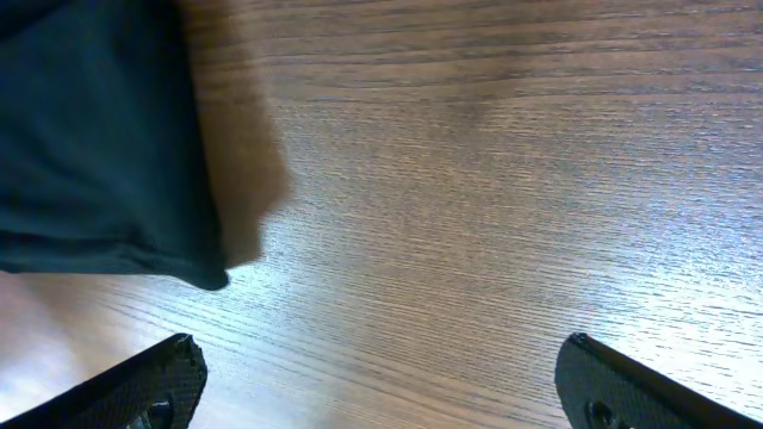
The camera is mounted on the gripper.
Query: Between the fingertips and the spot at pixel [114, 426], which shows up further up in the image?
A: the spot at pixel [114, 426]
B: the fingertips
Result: B
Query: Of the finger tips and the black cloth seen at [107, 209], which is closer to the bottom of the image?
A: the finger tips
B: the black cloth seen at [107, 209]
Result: A
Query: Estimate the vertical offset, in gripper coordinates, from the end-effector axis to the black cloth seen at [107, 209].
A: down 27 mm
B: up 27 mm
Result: A
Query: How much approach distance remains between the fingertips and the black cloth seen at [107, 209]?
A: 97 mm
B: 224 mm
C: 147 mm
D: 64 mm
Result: C
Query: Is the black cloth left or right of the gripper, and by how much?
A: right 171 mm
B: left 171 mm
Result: B
